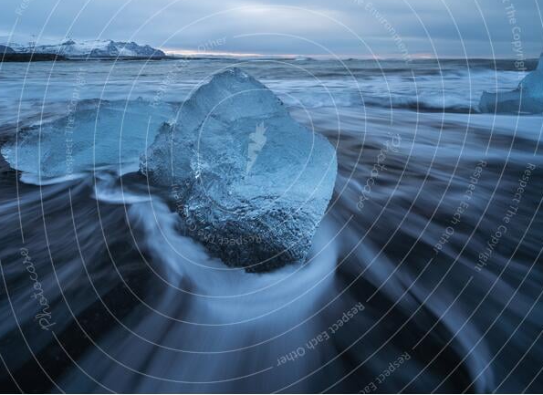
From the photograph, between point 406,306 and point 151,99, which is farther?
point 151,99

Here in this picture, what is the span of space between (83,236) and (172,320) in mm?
1291

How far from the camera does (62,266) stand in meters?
3.16

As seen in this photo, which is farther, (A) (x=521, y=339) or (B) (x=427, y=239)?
(B) (x=427, y=239)

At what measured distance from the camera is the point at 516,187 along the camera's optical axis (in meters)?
4.72

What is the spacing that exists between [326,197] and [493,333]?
1.47 meters

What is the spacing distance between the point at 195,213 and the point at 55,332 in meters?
1.22

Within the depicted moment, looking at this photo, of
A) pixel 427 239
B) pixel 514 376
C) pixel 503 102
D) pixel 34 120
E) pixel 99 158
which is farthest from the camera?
pixel 503 102

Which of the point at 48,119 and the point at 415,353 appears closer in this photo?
the point at 415,353

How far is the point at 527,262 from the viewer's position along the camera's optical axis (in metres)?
3.48

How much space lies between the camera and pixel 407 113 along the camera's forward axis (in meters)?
7.86

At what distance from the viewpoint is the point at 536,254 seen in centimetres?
356

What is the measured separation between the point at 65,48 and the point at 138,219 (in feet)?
6.83

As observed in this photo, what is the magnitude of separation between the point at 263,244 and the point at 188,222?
2.31 ft

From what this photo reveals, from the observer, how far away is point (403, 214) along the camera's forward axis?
160 inches

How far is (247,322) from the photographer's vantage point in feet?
9.20

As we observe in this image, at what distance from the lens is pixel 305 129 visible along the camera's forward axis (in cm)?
329

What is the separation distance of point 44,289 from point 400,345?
2.56m

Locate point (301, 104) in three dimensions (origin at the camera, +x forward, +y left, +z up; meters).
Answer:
(7.06, -0.53, 1.66)

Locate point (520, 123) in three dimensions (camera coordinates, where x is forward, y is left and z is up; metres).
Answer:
(7.11, -4.34, 1.30)

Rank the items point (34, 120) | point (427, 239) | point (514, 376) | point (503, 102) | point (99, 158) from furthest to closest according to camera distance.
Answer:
point (503, 102), point (34, 120), point (99, 158), point (427, 239), point (514, 376)

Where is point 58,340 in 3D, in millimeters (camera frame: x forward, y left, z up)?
(2613, 1386, -930)

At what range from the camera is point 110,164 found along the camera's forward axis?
15.0ft
